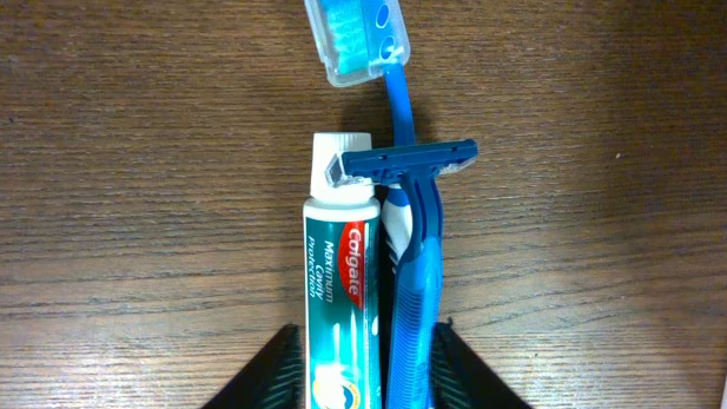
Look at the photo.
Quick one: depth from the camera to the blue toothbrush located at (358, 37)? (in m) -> 0.102 meters, roughly.
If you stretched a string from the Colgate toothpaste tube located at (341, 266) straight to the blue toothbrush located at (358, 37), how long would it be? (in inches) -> Just about 2.4 inches.
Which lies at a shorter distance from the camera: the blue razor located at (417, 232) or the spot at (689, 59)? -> The blue razor located at (417, 232).
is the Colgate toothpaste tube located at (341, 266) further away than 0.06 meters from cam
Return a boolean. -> true
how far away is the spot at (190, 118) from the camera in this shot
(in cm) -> 11.7 centimeters from the camera.
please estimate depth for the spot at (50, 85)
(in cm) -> Maybe 11.4 centimeters.
